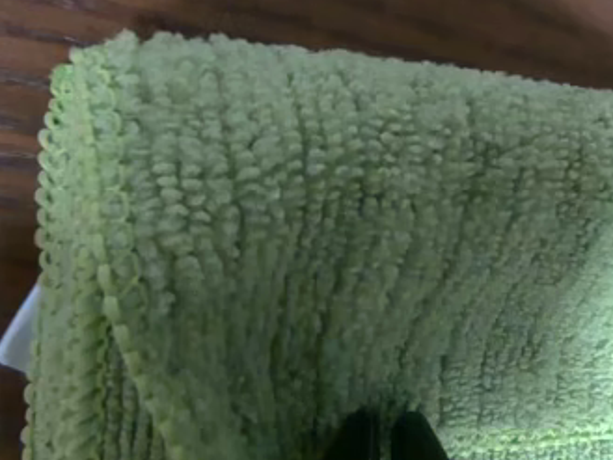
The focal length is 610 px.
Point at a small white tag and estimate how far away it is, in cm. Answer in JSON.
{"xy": [13, 349], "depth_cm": 8.0}
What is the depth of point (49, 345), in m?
0.077
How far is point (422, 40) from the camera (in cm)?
10.1
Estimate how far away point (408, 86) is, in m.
0.086
